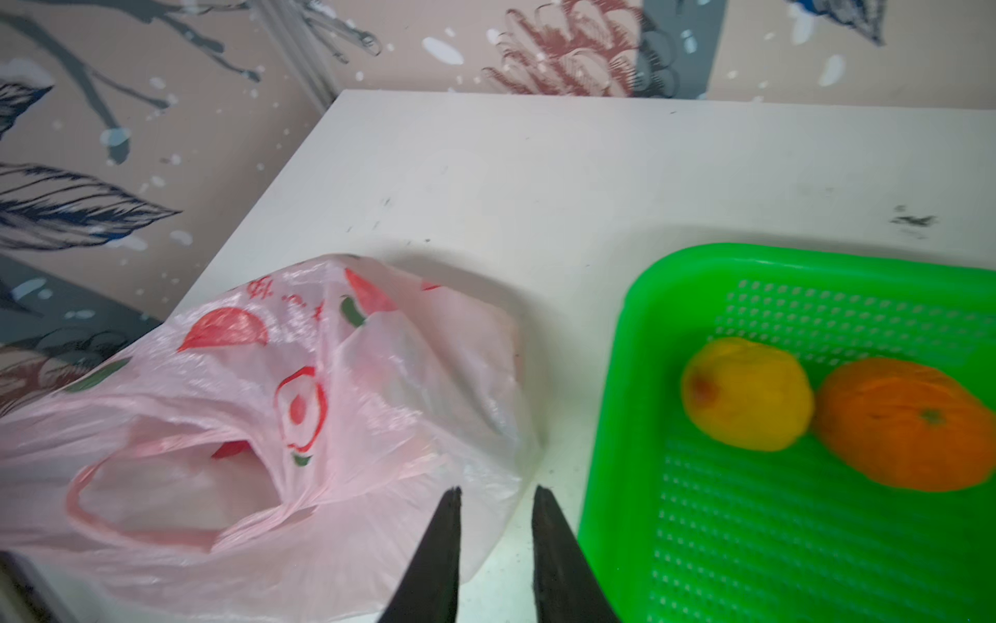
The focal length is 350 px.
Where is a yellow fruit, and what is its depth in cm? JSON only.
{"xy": [745, 383], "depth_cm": 21.1}
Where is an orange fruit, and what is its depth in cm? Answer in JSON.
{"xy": [904, 424], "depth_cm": 18.8}
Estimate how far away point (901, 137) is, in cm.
34.1
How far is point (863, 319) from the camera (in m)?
0.218
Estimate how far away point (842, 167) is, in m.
0.342
